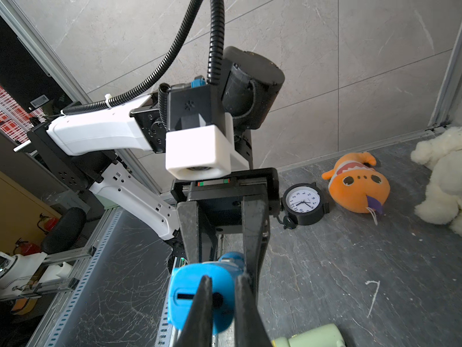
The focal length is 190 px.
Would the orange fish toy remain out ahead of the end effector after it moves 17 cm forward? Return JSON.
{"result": true}
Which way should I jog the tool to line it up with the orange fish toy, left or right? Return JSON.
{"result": "right"}
